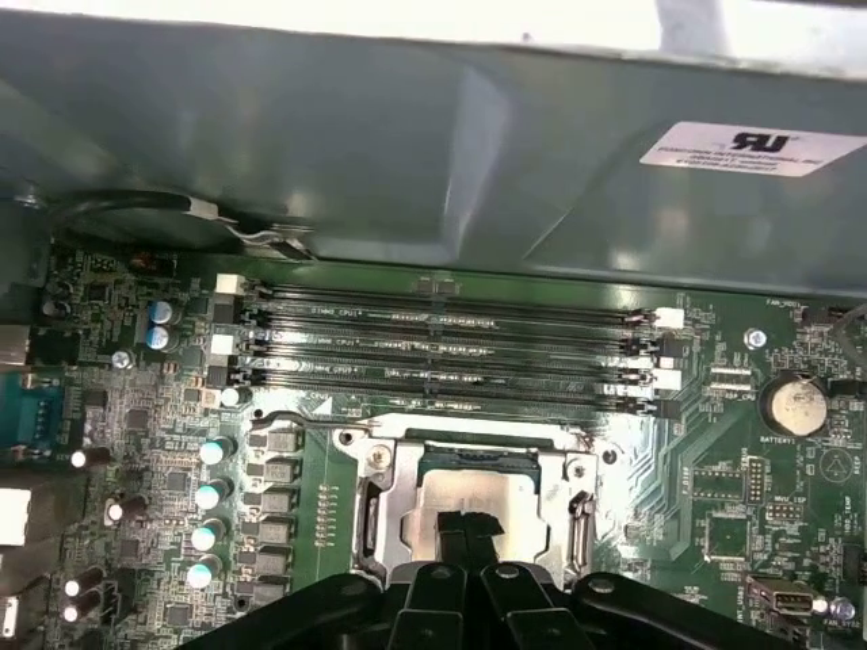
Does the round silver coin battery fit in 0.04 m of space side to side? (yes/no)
yes

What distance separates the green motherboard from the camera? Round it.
It's about 0.19 m away.

